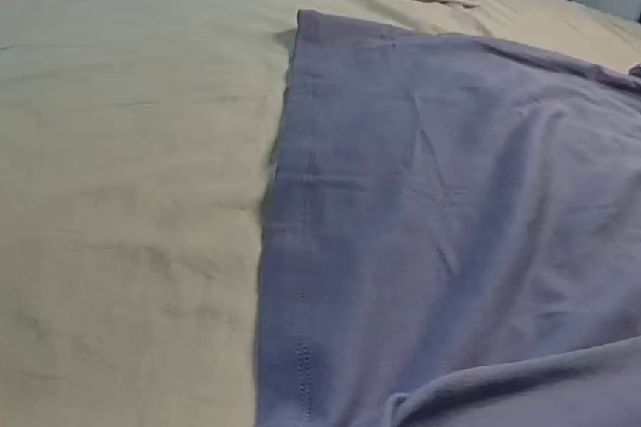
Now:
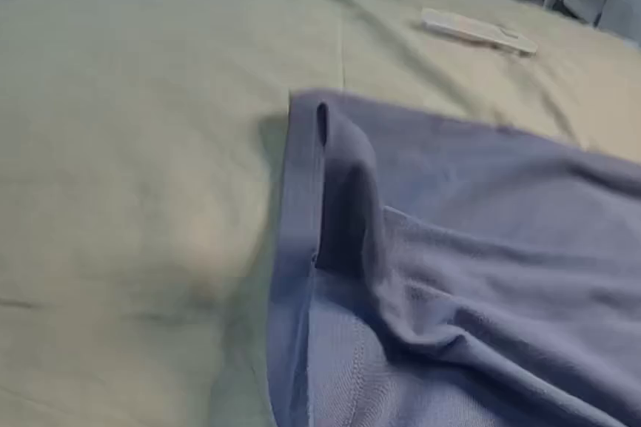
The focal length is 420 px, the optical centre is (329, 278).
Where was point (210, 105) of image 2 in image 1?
[244, 29]
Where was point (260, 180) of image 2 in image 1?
[284, 55]
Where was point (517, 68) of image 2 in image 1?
[460, 14]
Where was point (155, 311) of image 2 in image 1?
[232, 97]
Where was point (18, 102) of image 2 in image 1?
[100, 38]
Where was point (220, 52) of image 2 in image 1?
[243, 7]
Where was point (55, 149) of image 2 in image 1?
[144, 52]
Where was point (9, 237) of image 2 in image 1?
[125, 84]
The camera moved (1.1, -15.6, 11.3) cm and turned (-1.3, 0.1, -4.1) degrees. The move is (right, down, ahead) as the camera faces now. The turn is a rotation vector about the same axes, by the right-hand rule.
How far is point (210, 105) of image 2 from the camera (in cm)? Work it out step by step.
Match in image 1: (244, 29)
Lens distortion: too large to triangulate
Depth by eye ≈ 26.4 cm
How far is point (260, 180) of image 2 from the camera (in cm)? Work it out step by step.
Match in image 1: (284, 55)
Lens distortion: too large to triangulate
Depth by eye ≈ 22.0 cm
